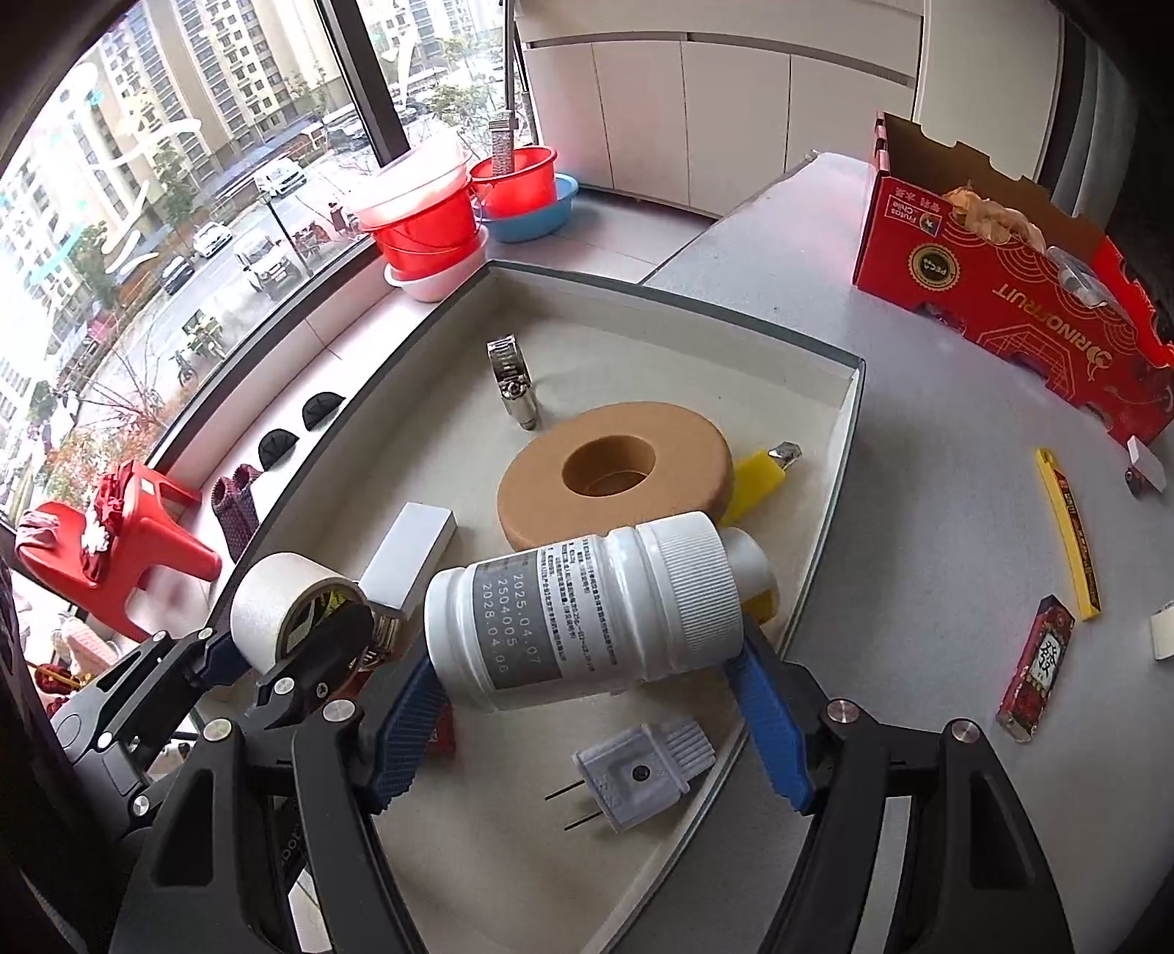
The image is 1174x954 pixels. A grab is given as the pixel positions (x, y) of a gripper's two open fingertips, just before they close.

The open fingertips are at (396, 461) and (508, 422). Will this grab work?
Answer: No

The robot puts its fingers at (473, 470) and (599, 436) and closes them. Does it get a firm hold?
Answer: No

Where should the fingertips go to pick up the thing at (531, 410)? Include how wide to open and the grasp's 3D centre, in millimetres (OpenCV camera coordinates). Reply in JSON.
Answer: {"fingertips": [[484, 413], [557, 387]], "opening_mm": 36, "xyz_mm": [-33, -47, 205]}

